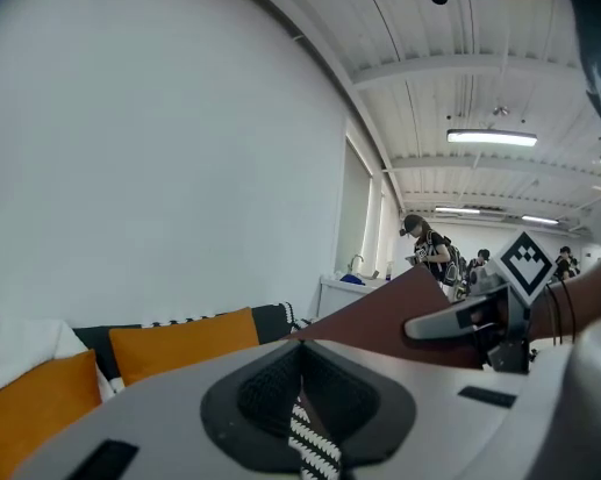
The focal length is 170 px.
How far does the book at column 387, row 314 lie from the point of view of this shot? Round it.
About 17cm

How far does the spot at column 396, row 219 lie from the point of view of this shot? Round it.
About 481cm

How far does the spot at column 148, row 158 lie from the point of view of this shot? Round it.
About 47cm

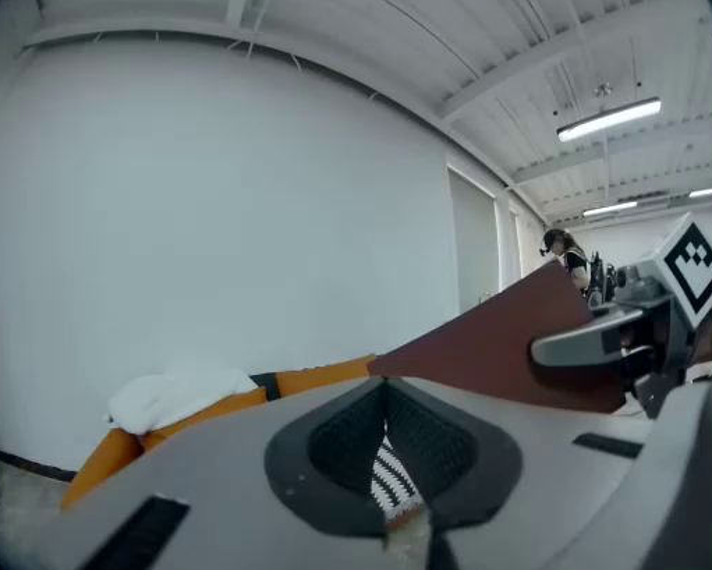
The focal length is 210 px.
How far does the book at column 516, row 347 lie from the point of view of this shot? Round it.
About 14cm

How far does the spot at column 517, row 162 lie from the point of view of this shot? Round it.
About 229cm

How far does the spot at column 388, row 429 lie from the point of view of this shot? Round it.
About 10cm

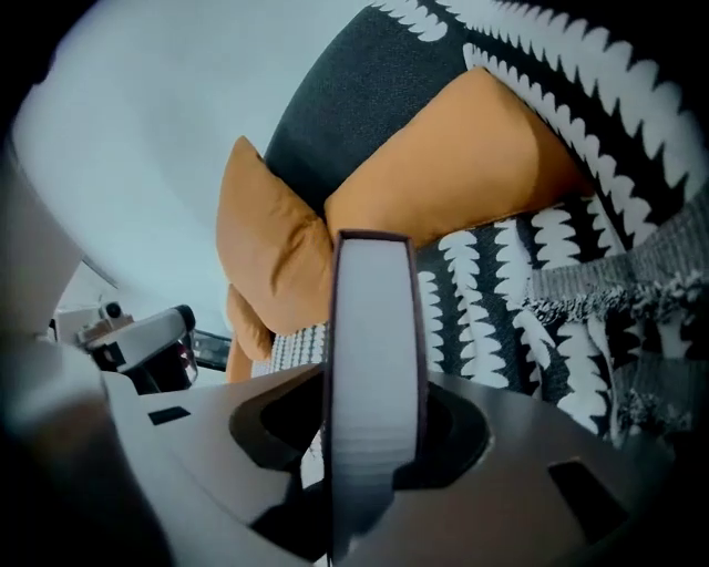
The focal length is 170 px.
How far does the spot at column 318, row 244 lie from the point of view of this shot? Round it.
About 27cm

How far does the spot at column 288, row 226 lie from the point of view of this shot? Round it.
About 25cm

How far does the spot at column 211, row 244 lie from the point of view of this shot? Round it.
About 58cm

